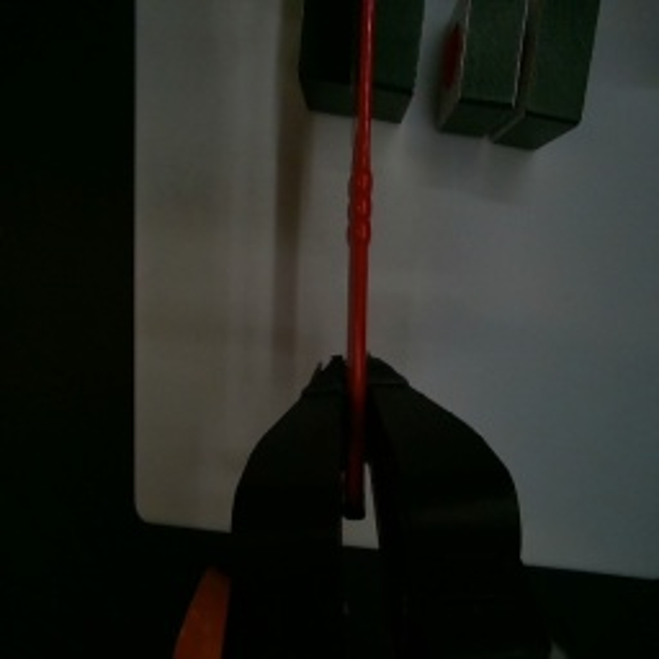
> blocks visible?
Yes.
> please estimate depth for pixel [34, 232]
7.5 inches.
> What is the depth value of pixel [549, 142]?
7.0 inches.
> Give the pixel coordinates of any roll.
No roll visible.
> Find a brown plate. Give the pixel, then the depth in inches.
Not in frame.
